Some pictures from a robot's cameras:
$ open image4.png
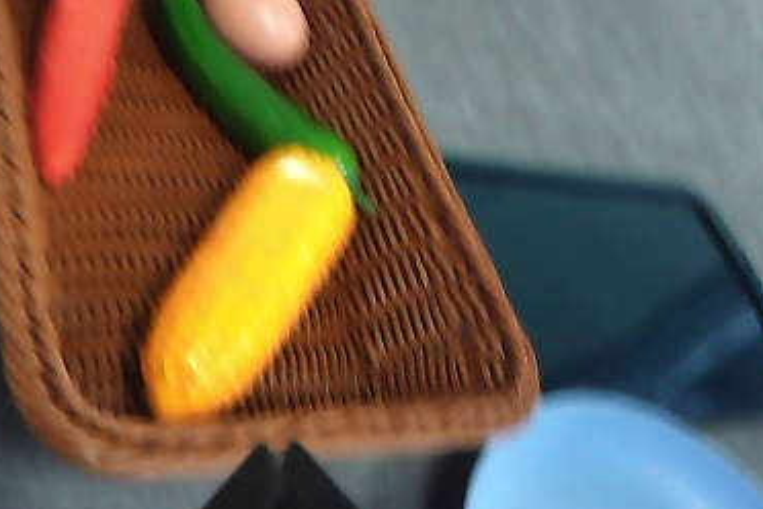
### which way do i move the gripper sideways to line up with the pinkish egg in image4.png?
Left.

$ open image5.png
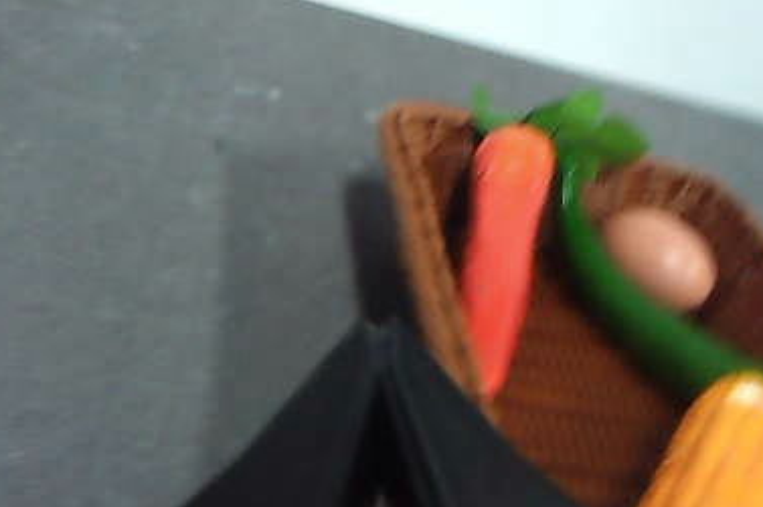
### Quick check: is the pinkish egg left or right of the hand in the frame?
Right.

